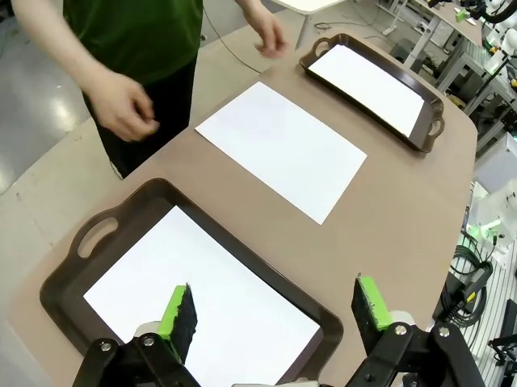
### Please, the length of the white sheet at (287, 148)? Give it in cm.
29.1 cm

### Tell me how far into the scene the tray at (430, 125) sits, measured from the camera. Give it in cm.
69.6 cm

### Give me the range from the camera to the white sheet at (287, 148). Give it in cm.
56.3 cm

